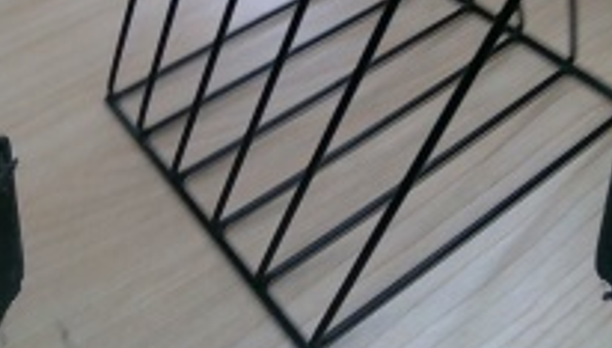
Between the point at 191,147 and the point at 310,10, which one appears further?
the point at 310,10

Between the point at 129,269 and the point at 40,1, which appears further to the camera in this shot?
the point at 40,1

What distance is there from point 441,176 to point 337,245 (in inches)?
2.26

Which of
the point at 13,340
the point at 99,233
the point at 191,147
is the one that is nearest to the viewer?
the point at 13,340

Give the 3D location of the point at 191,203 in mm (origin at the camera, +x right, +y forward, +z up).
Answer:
(-49, 271, -12)

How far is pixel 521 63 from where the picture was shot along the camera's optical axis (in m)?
0.33

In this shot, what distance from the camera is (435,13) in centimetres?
34.9

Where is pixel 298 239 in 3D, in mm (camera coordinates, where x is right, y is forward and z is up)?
(-4, 266, -26)

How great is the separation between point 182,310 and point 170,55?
143 mm

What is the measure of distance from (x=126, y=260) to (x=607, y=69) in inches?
9.62

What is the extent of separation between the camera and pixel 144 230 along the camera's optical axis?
0.875 feet

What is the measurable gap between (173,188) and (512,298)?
0.465 feet

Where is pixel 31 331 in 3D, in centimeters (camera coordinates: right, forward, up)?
(-10.5, 24.0, -6.0)

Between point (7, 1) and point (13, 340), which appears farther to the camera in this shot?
point (7, 1)

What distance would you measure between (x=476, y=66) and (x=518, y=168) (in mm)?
120

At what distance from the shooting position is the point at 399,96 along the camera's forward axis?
313 mm

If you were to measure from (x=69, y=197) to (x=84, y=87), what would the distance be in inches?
2.63

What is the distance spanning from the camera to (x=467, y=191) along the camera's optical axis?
0.28 metres

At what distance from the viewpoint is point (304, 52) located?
0.33m

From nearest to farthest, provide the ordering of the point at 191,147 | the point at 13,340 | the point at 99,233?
the point at 13,340
the point at 99,233
the point at 191,147

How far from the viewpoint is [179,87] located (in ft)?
1.03

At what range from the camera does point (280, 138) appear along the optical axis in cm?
29.7

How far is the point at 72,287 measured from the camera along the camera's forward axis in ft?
0.82
